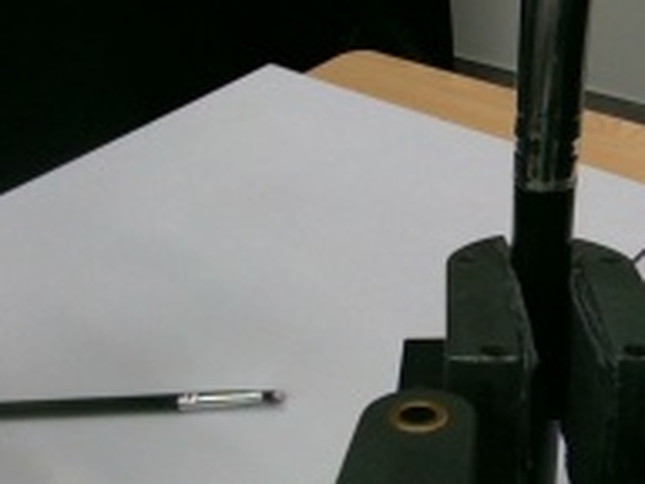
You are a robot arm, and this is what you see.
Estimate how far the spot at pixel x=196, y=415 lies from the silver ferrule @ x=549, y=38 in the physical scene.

about 11.7 in

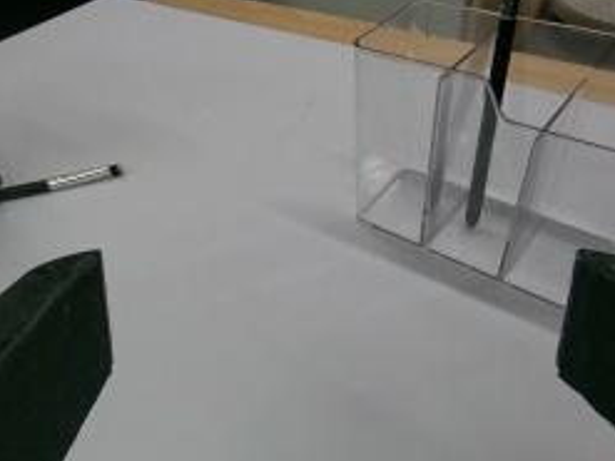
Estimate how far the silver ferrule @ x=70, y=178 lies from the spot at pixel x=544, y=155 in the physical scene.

about 10.9 in

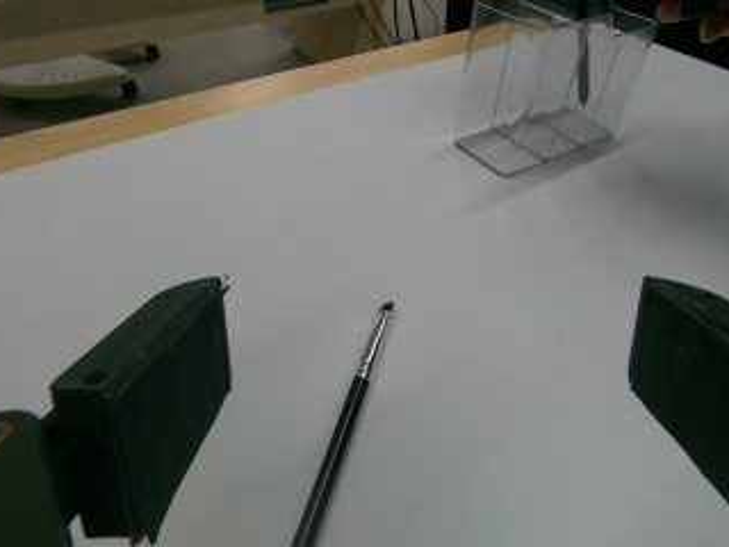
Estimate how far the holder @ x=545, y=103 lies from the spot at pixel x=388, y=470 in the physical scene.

about 9.7 in

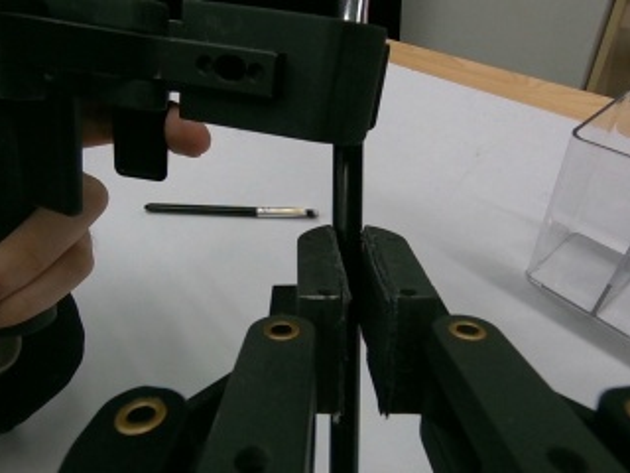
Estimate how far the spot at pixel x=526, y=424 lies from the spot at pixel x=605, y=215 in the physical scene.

about 7.6 in

